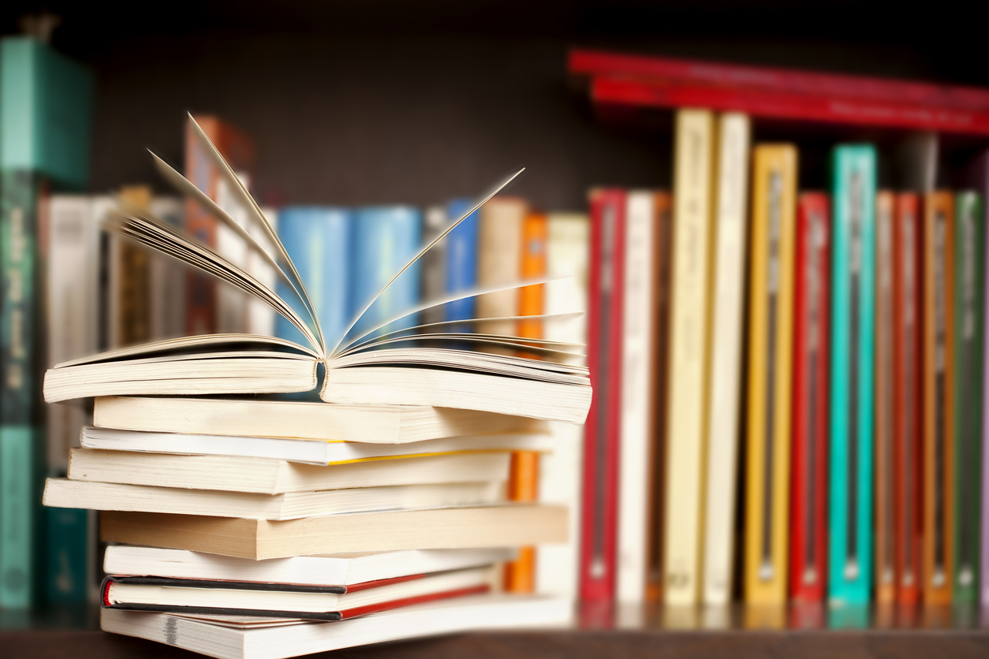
the book cover at (688,355) tip-to-tip length: 25.0 cm.
estimated depth of the turquoise book at (852,377): 62.5 cm.
true width of the turquoise book at (852,377): 2.0 cm.
est. length of the white book spine at (726,358): 24.7 cm.
viewer distance to the white book spine at (726,358): 62.1 cm.
the book cover at (688,355) width, estimated: 1.8 cm.
